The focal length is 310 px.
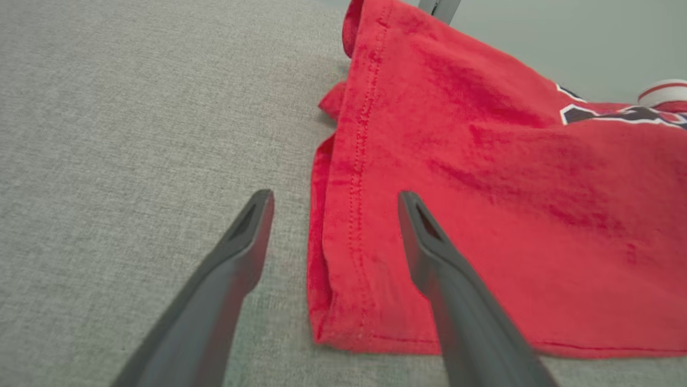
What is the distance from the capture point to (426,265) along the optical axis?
0.08 meters

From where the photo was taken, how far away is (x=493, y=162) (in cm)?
17.2

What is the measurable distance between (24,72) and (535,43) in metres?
0.80

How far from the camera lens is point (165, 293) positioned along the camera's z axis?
0.11 meters

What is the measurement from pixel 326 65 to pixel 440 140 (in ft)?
0.34

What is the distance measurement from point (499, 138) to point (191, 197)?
0.16 m

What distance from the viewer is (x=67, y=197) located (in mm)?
121

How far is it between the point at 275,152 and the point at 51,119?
4.46 inches

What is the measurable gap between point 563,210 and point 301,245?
142mm

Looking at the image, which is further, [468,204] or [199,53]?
[199,53]

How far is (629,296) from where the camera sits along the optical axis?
6.16 inches

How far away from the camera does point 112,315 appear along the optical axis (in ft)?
0.34

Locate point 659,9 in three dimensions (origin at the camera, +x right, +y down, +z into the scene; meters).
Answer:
(0.621, -0.359, 0.580)

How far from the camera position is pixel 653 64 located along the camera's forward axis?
66.8 centimetres

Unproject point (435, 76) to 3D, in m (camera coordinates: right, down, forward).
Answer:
(0.054, -0.068, 0.180)

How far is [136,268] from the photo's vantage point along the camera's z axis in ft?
0.37

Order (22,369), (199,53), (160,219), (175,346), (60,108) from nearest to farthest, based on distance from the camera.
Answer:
(175,346), (22,369), (160,219), (60,108), (199,53)

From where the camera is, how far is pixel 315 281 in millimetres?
126

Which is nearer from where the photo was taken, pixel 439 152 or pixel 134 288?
pixel 134 288

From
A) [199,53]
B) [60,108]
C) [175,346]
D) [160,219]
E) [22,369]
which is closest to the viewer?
[175,346]

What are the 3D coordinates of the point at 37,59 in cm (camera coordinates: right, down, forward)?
(-18.2, -8.0, 16.4)

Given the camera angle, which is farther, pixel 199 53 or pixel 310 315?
pixel 199 53

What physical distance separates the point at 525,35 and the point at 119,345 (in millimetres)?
793
